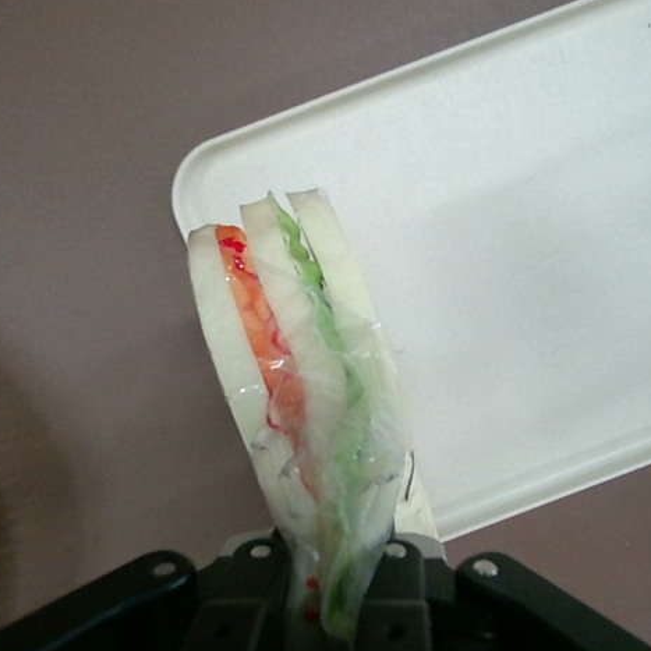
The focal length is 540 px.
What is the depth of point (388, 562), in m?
0.113
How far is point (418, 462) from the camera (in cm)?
33.1
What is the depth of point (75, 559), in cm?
33.1
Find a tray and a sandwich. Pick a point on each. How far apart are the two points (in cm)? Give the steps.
Tray: at (604, 232), depth ≈ 31.6 cm
Sandwich: at (300, 400), depth ≈ 14.1 cm
Offset across the image ≈ 17.0 cm
Depth offset = 31.6 - 14.1 = 17.5 cm
Total distance = √(offset across the image² + depth offset²) = √(17.0² + 17.5²) = 24.4 cm
